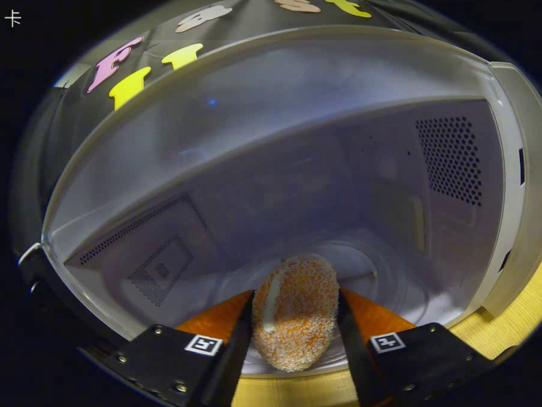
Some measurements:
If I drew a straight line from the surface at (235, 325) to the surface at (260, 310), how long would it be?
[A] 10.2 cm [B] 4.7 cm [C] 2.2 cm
[C] 2.2 cm

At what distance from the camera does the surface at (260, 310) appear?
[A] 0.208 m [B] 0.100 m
[B] 0.100 m

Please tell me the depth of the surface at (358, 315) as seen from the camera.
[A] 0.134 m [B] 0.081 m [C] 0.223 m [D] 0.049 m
[B] 0.081 m

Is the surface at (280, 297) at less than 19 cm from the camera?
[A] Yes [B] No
[A] Yes

